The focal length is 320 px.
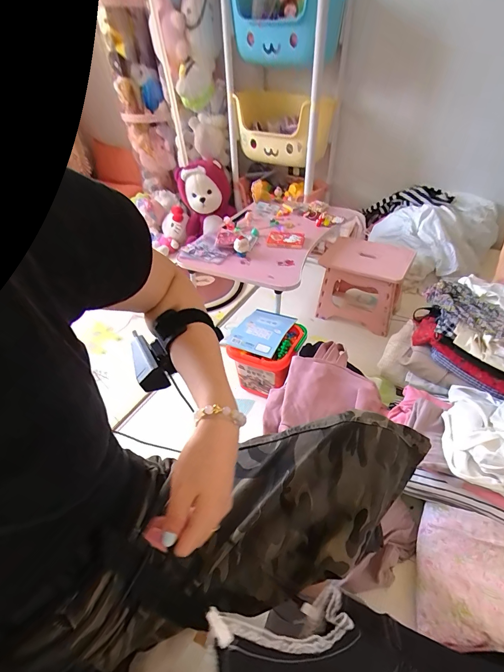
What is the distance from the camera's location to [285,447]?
42.9cm

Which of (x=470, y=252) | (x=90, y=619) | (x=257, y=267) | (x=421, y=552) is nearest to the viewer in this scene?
(x=90, y=619)

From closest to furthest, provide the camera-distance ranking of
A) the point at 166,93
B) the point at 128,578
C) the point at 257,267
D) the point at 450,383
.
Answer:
the point at 128,578 < the point at 450,383 < the point at 257,267 < the point at 166,93

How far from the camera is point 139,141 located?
1.818m

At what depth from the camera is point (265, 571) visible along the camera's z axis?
0.379m

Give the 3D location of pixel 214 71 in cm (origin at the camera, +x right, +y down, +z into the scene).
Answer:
(-13.0, -103.8, 155.4)

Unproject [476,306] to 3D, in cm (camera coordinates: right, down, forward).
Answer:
(52.9, -6.3, 72.6)

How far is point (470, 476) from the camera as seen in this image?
1.558 ft

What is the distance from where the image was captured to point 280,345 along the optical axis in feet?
2.772

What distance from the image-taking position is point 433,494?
55.5cm

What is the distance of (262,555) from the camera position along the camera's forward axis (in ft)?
1.209

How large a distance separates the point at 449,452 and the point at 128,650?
0.547m

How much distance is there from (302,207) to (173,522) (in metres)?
1.261

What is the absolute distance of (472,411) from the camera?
617mm

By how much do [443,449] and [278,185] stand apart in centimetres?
147.3

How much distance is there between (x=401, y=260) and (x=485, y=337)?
440 millimetres

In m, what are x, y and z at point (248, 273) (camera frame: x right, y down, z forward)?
(-0.001, -0.161, 0.958)

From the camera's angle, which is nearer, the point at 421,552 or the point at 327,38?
the point at 421,552

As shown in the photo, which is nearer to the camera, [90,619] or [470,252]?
[90,619]

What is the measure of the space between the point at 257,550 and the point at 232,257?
2.700 ft

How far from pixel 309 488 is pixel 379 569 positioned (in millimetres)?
311

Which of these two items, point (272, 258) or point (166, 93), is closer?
point (272, 258)

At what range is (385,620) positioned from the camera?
1.101 feet
